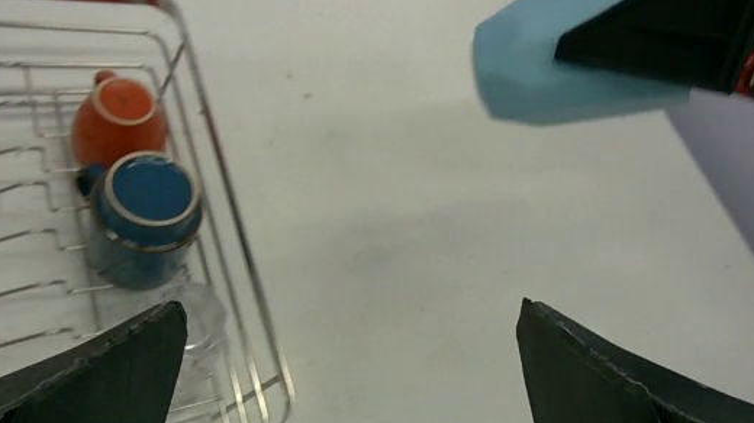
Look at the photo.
Query: Compared with the blue mug at (x=144, y=202), does the orange mug at (x=122, y=119) have more room between it and the photo's bottom edge?
Result: Yes
Query: In the camera's view, would moving the gripper a little to the right bring it sideways nearer to the blue mug at (x=144, y=202)?
Result: No
